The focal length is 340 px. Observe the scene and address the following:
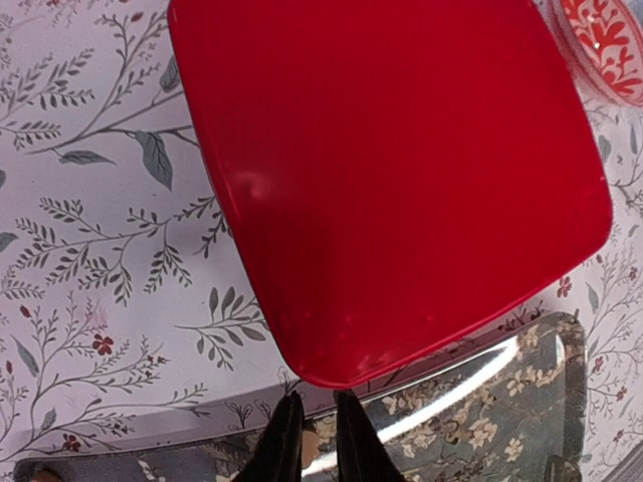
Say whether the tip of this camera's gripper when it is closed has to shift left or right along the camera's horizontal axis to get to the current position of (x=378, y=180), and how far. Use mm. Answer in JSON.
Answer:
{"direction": "right", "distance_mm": 21}

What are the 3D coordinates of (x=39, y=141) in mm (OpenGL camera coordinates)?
(-176, 60, -161)

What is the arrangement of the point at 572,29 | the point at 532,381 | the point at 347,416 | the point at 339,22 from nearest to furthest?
the point at 347,416
the point at 339,22
the point at 572,29
the point at 532,381

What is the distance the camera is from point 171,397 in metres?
0.174

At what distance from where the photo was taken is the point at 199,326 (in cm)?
17.6

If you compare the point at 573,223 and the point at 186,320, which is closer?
the point at 573,223

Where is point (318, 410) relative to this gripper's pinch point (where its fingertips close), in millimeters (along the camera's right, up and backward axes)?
(0, -43, -78)

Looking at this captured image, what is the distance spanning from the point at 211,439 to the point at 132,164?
0.535ft

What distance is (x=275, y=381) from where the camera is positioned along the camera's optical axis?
0.593ft

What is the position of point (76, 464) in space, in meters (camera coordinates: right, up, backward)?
(-0.168, -0.159, -0.160)

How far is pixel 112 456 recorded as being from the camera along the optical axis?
6.43 inches

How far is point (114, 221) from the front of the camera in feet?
0.555

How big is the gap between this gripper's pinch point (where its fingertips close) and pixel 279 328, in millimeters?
34

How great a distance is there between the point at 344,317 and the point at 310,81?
0.087m

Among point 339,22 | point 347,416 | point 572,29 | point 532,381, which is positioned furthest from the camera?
point 532,381

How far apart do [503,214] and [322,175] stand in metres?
0.076

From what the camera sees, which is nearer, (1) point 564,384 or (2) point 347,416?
(2) point 347,416

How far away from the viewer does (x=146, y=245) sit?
172 mm

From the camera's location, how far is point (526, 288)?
5.07 inches

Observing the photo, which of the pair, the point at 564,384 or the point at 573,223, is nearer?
the point at 573,223

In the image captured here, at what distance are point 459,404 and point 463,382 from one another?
0.052ft

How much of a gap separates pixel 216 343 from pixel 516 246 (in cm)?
15.8

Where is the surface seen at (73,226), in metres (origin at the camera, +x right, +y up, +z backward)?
(-0.143, 0.006, -0.166)

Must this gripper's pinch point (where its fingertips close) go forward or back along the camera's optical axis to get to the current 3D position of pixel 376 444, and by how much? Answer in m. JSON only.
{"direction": "back", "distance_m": 0.027}

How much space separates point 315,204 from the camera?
0.118 metres

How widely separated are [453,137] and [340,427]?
0.358 feet

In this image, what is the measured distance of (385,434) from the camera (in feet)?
0.601
